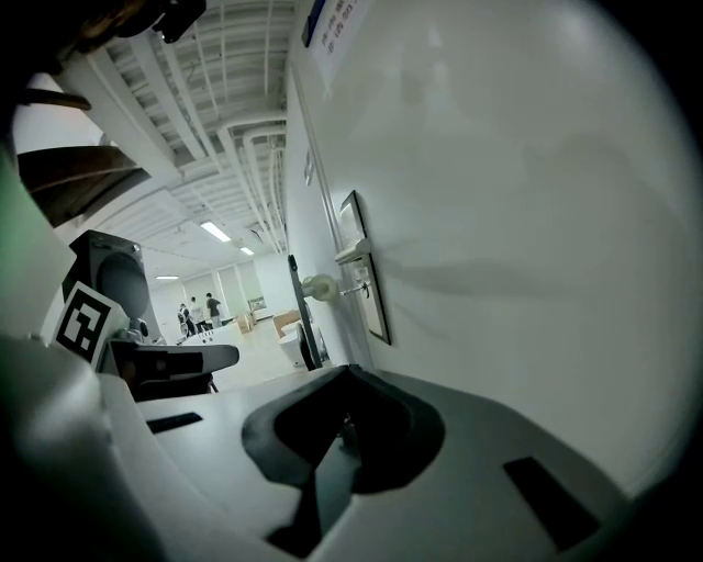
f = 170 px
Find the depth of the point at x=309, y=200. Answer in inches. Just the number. 31
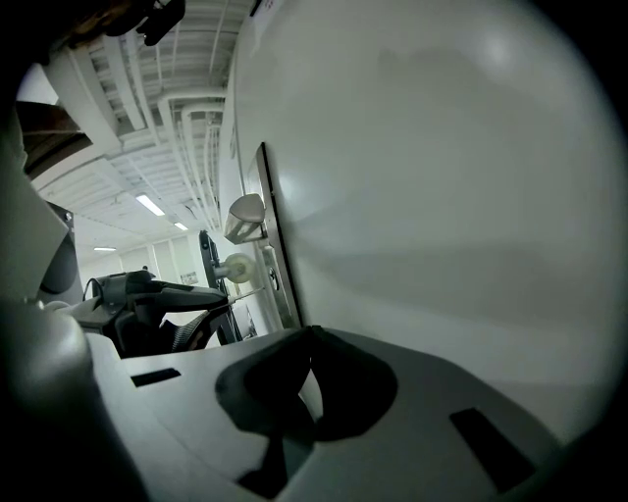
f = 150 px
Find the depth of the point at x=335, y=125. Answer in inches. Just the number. 3
